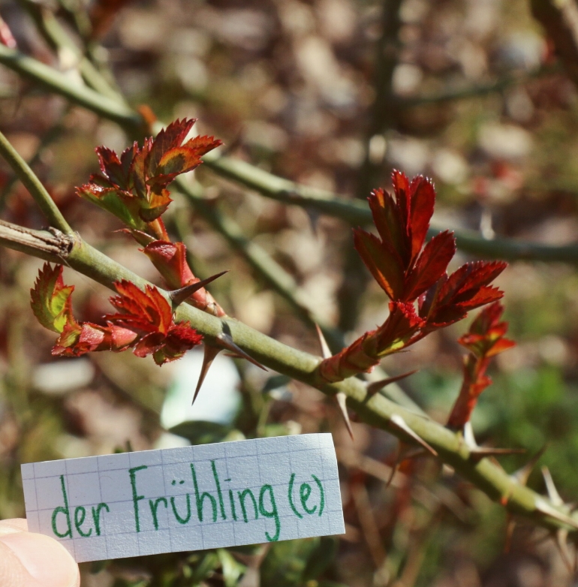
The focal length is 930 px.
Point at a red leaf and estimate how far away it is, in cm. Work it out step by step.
Pixel: (420, 212)
Opposite edges: (416, 258), (423, 178)
Size in the image = sqrt((423 - 416)^2 + (258 - 178)^2) = 80 px
Actual size: about 1.2 cm
Distance from the camera = focal length * actual size / size in the image = 930 * 1.2 / 80 = 13.9 cm
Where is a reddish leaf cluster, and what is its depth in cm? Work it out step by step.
Pixel: (411, 276)
Opposite edges: (371, 368), (432, 185)
Size in the image = sqrt((432 - 371)^2 + (368 - 185)^2) = 193 px
Actual size: about 2.9 cm
Distance from the camera = focal length * actual size / size in the image = 930 * 2.9 / 193 = 14.0 cm
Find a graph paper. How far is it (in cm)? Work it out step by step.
Pixel: (186, 497)
Opposite edges: (26, 510), (337, 486)
Size in the image = sqrt((337 - 26)^2 + (510 - 486)^2) = 312 px
Actual size: about 5.2 cm
Distance from the camera = focal length * actual size / size in the image = 930 * 5.2 / 312 = 15.5 cm
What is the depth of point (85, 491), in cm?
15.4
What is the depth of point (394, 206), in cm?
14.0
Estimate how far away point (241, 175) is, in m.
0.218
